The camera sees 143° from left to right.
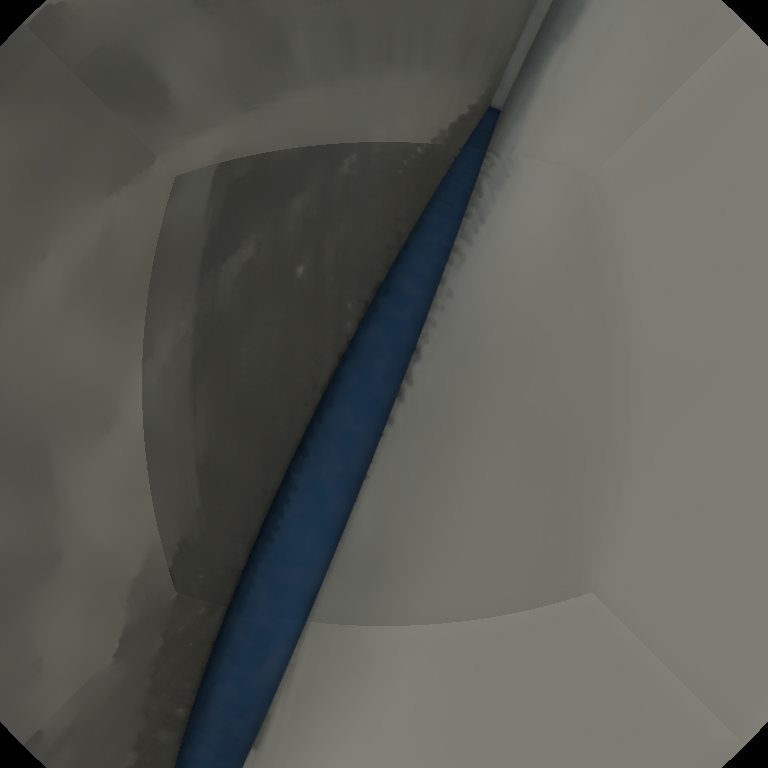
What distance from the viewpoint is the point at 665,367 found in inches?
1.50

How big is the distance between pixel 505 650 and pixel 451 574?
4.0 cm

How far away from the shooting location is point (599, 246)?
0.071 metres

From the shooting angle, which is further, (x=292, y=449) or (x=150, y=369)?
(x=292, y=449)

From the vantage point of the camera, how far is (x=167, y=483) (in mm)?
120

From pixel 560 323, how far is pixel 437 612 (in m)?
0.098

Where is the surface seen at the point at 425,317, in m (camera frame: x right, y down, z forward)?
(0.088, -0.141, 0.639)

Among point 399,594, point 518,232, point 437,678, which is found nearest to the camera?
point 437,678

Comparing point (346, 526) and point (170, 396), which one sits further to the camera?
point (346, 526)

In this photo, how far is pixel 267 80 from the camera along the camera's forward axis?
6.2 centimetres

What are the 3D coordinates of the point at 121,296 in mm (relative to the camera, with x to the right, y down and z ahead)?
(-73, -24, 61)

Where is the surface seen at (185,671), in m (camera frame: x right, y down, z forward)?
(-0.233, 0.337, 0.191)

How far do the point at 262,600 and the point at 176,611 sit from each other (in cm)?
25.8

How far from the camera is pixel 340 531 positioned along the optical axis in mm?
437

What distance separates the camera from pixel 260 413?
9.12 inches

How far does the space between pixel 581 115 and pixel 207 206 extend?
19.6cm

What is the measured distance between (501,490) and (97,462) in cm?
12.9

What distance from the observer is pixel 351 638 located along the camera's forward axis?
137 millimetres

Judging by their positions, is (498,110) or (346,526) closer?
(346,526)

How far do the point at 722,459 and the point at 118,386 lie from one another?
0.453ft

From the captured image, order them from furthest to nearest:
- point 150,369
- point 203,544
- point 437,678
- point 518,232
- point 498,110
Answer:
point 498,110, point 203,544, point 518,232, point 150,369, point 437,678

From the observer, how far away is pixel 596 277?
69 millimetres

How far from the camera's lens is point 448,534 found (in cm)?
10.0
